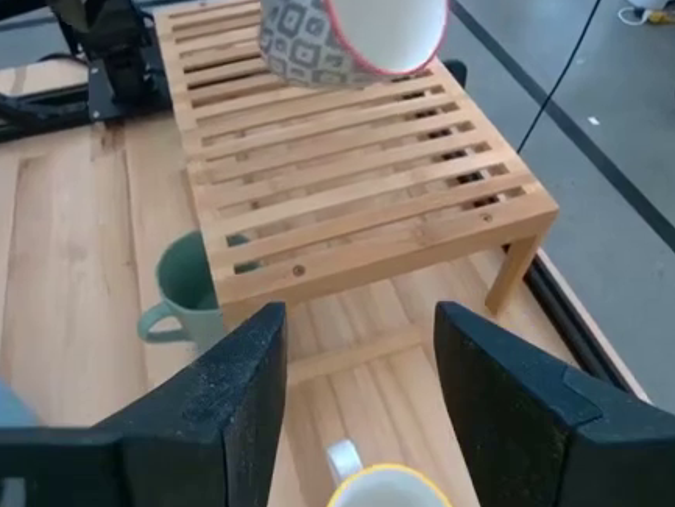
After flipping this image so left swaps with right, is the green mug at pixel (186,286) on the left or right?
right
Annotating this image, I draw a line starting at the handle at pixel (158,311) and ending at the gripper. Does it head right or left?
right
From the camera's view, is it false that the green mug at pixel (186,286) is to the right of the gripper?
yes
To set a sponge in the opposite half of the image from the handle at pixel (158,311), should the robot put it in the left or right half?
right
